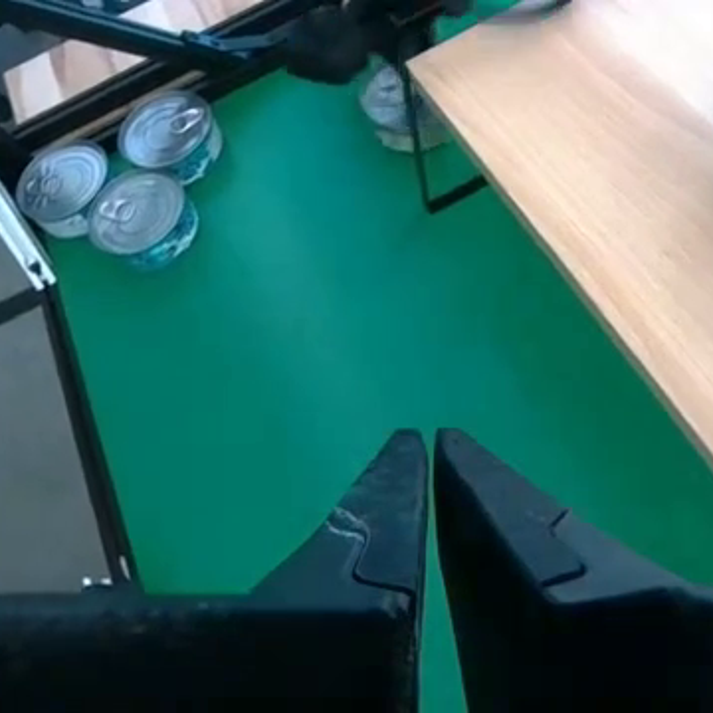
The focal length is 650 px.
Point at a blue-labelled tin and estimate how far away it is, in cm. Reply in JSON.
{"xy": [141, 224], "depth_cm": 52.1}
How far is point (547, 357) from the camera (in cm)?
45.0
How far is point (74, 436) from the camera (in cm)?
49.4
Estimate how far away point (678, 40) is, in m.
0.355
